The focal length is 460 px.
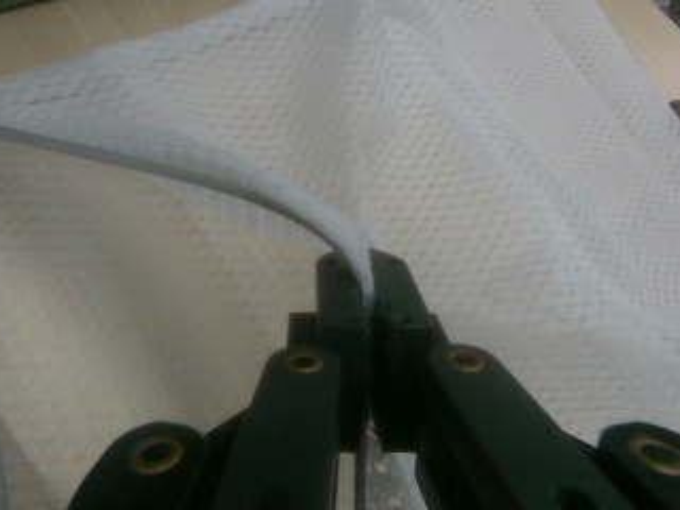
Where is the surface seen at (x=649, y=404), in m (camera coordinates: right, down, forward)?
(0.130, 0.063, 0.202)

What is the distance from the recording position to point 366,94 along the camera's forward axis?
0.223 metres

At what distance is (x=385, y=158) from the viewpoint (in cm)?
21.6

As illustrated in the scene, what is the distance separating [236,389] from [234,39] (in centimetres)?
17.2

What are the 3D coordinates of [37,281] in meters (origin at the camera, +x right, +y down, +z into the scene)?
(-0.109, 0.010, 0.160)

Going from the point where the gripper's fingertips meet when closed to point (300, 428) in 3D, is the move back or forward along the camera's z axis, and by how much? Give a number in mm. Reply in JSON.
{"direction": "back", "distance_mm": 56}

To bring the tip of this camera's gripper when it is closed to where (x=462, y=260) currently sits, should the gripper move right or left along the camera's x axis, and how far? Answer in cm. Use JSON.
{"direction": "right", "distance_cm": 5.1}

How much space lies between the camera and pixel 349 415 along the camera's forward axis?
0.078 metres

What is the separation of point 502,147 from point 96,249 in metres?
0.192

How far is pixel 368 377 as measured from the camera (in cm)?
8.2

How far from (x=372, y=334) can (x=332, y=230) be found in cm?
3.0

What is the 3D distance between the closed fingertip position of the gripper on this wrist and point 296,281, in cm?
7.6

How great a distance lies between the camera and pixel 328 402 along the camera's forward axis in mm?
61

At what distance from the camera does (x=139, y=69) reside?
207 mm

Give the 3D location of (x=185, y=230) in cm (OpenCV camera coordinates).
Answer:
(-6.2, -1.0, 18.3)

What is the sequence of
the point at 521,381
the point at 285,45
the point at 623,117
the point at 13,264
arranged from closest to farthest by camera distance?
the point at 13,264
the point at 521,381
the point at 285,45
the point at 623,117

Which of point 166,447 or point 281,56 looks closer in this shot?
point 166,447

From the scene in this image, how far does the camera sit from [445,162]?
224 mm

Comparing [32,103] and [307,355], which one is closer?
[307,355]

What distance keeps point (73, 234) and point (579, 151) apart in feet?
0.864

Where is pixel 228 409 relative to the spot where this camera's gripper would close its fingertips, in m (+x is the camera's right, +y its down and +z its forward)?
(-0.042, 0.049, 0.050)

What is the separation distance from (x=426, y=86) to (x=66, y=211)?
7.01 inches

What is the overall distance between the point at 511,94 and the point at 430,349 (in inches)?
9.36

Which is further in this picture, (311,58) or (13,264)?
(311,58)

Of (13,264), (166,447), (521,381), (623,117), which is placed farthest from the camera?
(623,117)

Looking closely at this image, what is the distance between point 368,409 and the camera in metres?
0.083

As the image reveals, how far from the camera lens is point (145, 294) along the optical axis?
17.0 cm
